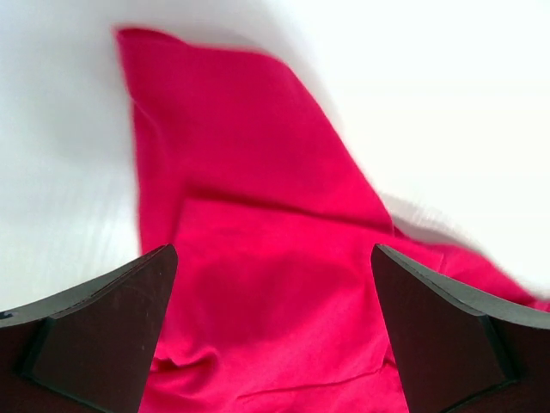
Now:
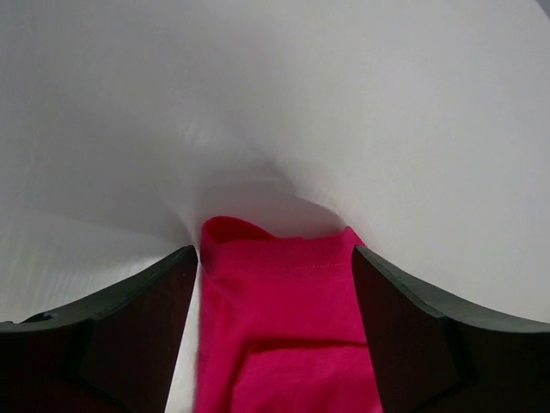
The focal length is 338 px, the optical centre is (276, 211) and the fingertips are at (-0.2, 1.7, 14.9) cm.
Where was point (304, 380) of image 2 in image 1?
[252, 250]
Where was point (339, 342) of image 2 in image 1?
[294, 208]
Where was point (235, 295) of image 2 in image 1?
[162, 125]
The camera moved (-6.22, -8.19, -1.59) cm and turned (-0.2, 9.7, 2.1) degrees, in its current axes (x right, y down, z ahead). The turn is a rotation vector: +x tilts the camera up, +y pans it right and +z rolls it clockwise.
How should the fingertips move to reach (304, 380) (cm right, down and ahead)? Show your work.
Same point in image 1: (252, 250)
Lens distortion: small
With the camera's turn undone = (252, 250) rotated by (0.2, -9.7, -2.1) degrees = (195, 252)
Disparity in y = 252 - 380 = -128 px
Pixels from centre = 252 - 211 = 41 px
Depth = (focal length × move down - pixels from centre × move ahead) / disparity = (338 × (-8.19) - 41 × (-1.59)) / (-128) = (-2768.22 - (-65.19)) / (-128) = -2703.03 / (-128) = 21.1 cm
Right of the camera = (x - centre x) × depth / focal length = (304 - 276) × 21.1 / 338 = 1.7 cm
Down from the camera = (y - centre y) × depth / focal length = (380 - 211) × 21.1 / 338 = 10.6 cm
Offset = (right, down, depth) - fingertips = (1.7, 10.6, 21.1) - (-0.2, 1.7, 14.9) = (1.9, 8.9, 6.2) cm
Between the fingers? no
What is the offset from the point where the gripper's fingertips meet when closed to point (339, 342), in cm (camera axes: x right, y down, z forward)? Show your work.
Same point in image 1: (294, 208)
Lens distortion: small
With the camera's turn undone = (294, 208) rotated by (0.2, -9.7, -2.1) degrees = (236, 207)
Disparity in y = 207 - 342 = -135 px
Pixels from centre = 207 - 211 = -4 px
Depth = (focal length × move down - pixels from centre × move ahead) / disparity = (338 × (-8.19) - (-4) × (-1.59)) / (-135) = (-2768.22 - 6.36) / (-135) = -2774.58 / (-135) = 20.6 cm
Right of the camera = (x - centre x) × depth / focal length = (339 - 276) × 20.6 / 338 = 3.8 cm
Down from the camera = (y - centre y) × depth / focal length = (342 - 211) × 20.6 / 338 = 8.0 cm
Offset = (right, down, depth) - fingertips = (3.8, 8.0, 20.6) - (-0.2, 1.7, 14.9) = (4.0, 6.3, 5.7) cm
Between the fingers? no
